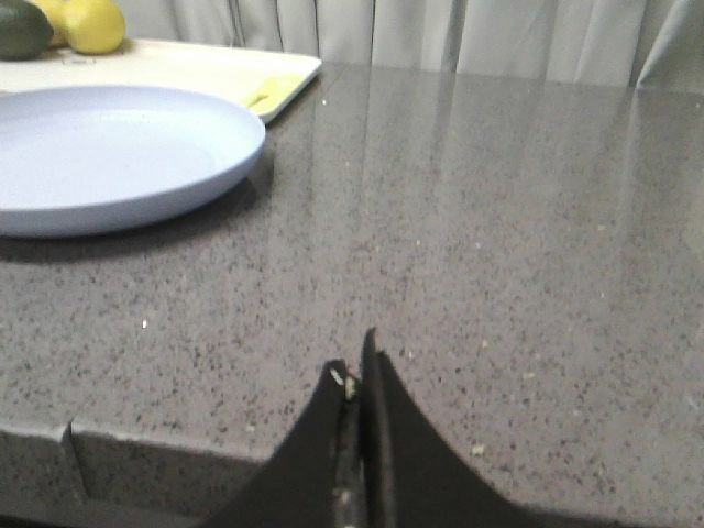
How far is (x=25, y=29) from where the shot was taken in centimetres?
58.5

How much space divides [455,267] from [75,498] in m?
0.198

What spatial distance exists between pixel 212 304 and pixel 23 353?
0.249 feet

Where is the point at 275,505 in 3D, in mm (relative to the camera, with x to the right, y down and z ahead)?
(-9, 31, 66)

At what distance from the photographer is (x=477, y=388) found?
0.696ft

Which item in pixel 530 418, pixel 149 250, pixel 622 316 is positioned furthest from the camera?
pixel 149 250

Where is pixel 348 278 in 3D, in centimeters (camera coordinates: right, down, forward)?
(0.0, 1.4, 27.5)

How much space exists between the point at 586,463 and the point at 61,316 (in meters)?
0.216

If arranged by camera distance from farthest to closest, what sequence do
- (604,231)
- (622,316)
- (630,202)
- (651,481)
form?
(630,202)
(604,231)
(622,316)
(651,481)

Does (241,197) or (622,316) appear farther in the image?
(241,197)

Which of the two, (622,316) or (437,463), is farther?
(622,316)

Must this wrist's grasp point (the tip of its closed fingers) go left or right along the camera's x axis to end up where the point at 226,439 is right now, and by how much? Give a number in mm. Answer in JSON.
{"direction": "left", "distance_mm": 45}

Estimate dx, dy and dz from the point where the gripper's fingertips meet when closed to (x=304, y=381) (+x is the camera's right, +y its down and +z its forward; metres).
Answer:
(-0.020, 0.018, 0.093)

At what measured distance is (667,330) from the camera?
0.827 ft

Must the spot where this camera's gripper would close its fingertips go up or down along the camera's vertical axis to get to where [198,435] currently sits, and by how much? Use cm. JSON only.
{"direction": "down", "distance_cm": 3.1}

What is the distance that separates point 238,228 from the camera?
0.314 m

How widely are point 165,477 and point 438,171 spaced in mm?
292

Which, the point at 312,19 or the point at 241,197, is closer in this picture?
the point at 241,197

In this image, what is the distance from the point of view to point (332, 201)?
35.2cm

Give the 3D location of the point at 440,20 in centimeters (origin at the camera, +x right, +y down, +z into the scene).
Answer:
(11.6, -29.1, 68.7)

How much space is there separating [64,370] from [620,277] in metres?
0.269

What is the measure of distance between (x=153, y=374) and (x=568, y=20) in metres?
0.660

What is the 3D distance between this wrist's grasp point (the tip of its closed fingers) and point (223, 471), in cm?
9.0

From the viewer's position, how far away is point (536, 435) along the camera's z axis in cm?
19.4

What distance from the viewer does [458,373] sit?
219 mm

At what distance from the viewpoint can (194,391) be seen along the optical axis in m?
0.203

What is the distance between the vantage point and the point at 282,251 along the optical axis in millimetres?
294
